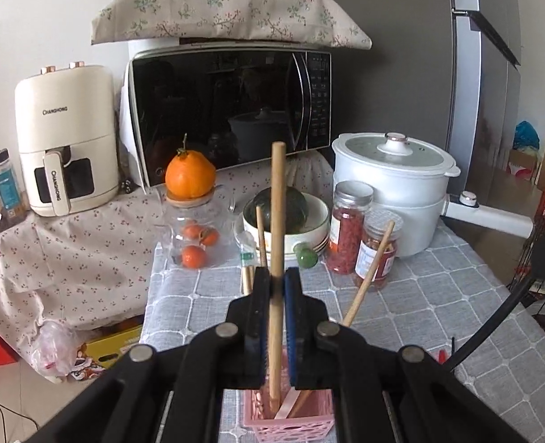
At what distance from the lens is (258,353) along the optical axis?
0.249 ft

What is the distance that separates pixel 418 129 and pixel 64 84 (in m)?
0.799

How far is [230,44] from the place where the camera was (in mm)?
430

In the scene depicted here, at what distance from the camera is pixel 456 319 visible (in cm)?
32.8

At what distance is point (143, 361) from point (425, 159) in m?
0.484

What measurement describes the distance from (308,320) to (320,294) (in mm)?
331

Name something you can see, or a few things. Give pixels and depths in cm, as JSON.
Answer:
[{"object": "wooden chopstick", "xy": [276, 211], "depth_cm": 13.8}, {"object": "pink holder", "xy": [295, 429], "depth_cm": 18.6}]

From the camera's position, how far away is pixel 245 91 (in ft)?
1.630

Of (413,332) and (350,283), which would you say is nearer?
(413,332)

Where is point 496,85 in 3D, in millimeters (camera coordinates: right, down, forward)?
(630, -370, 506)

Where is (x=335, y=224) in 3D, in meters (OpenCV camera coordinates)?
(0.095, 0.005, 0.406)

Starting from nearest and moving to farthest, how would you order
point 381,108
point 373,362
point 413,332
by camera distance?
point 373,362 < point 413,332 < point 381,108

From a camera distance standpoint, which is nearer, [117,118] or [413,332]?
[413,332]

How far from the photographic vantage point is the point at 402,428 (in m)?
0.053

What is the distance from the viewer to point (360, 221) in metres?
0.386

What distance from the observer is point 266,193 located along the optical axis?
1.527 ft

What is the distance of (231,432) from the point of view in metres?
0.226

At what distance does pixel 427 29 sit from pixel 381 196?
0.474 metres
